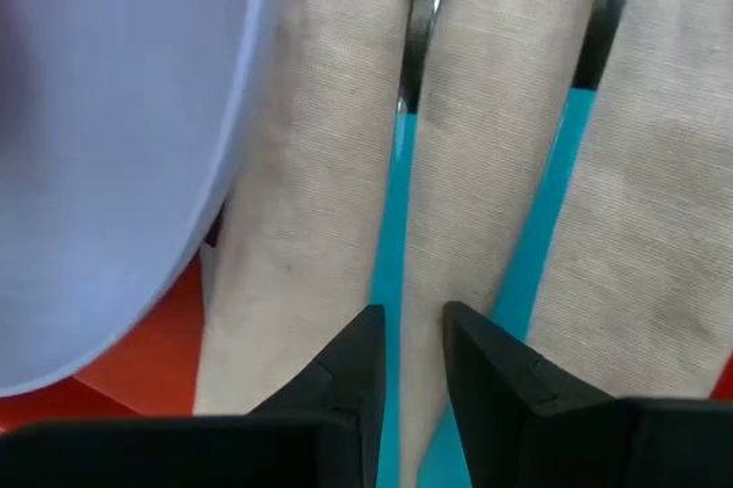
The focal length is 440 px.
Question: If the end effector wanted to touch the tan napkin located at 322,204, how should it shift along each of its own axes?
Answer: left 2.3cm / up 2.6cm / forward 1.3cm

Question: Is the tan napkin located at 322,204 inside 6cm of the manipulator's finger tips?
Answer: yes

